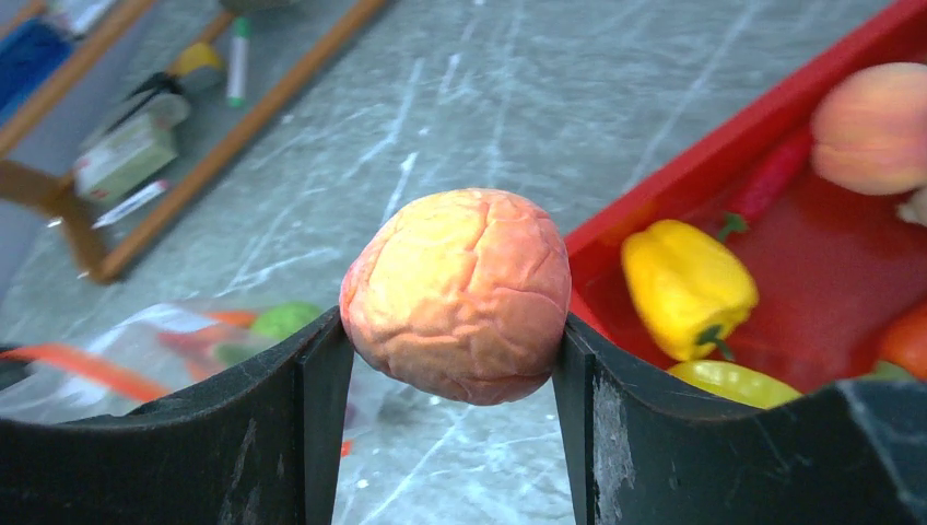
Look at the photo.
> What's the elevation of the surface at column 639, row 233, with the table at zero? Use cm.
4.7 cm
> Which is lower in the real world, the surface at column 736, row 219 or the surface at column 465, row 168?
the surface at column 465, row 168
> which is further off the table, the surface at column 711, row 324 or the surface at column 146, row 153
the surface at column 711, row 324
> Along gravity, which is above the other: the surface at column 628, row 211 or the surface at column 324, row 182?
the surface at column 628, row 211
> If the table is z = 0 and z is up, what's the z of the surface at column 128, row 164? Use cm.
4.9 cm
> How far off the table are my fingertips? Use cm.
24.9 cm
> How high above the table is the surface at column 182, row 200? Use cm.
1.9 cm
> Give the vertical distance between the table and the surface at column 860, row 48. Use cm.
7.8 cm
